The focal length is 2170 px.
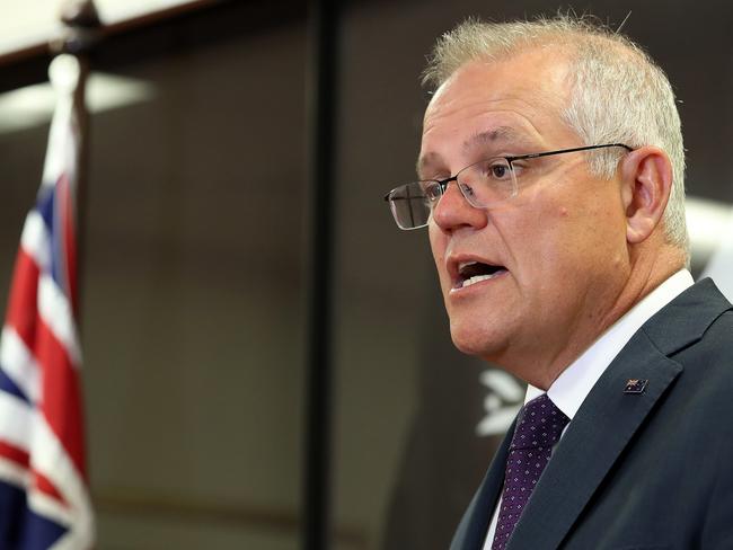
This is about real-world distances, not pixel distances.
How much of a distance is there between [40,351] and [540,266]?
2896 millimetres

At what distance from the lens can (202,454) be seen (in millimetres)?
5809

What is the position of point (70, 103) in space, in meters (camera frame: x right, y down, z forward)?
(-0.81, -0.47, 5.92)

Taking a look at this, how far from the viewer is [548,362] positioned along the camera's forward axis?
2982 mm

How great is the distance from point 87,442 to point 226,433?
75cm

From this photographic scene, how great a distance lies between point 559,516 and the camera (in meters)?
2.51

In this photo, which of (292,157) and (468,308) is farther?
(292,157)

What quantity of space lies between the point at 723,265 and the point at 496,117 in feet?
3.41

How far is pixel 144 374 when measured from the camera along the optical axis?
612cm

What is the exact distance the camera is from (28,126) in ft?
23.0

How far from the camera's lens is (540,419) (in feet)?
9.61

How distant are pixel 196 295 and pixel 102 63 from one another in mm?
980

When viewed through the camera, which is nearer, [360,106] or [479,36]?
[479,36]

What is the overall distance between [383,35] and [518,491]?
8.47 ft

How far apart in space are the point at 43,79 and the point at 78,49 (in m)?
0.91

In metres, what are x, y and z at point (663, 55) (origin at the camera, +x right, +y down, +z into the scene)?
(0.57, -0.42, 4.20)

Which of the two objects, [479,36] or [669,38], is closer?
[479,36]

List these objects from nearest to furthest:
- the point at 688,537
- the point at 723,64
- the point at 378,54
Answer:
1. the point at 688,537
2. the point at 723,64
3. the point at 378,54

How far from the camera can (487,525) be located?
3.21m

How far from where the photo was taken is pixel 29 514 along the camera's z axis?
5.31m

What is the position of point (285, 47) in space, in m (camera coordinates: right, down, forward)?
(-0.21, -0.59, 5.68)

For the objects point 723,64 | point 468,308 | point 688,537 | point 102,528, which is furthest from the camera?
point 102,528

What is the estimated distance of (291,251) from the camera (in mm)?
5605
